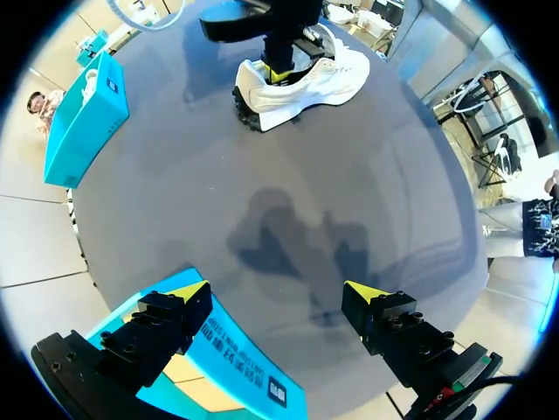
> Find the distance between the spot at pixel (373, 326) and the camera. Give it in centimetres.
6.6 cm.
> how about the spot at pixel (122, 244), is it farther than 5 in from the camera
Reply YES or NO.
YES.
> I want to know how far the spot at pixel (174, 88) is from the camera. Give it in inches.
12.0 in from the camera.
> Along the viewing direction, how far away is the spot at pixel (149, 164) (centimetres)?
29.4 cm, roughly.
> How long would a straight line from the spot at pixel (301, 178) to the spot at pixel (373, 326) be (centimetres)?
It comes to 25.0 cm.
